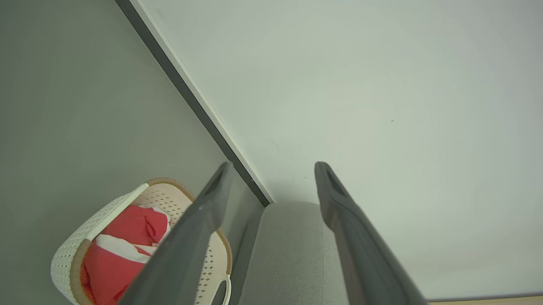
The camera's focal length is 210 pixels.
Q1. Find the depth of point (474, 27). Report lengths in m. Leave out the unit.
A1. 0.434

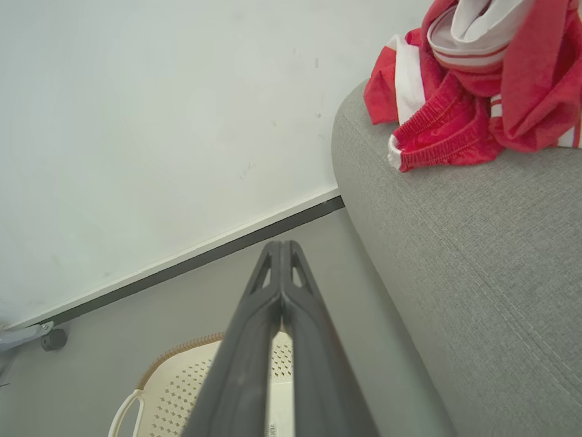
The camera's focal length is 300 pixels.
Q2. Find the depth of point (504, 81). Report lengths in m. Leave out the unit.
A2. 0.175

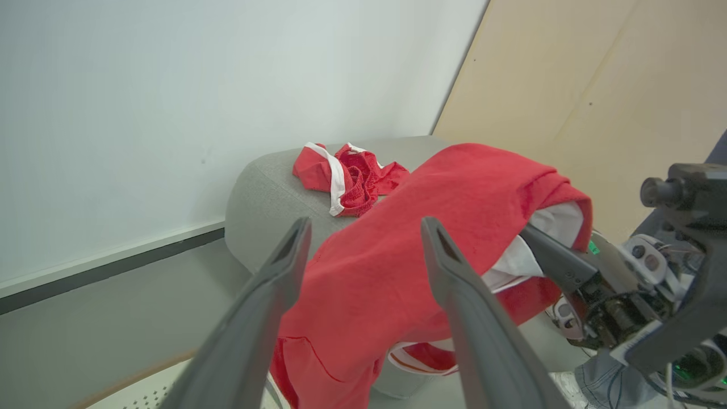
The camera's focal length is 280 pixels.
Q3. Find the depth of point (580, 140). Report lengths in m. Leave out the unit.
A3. 1.178

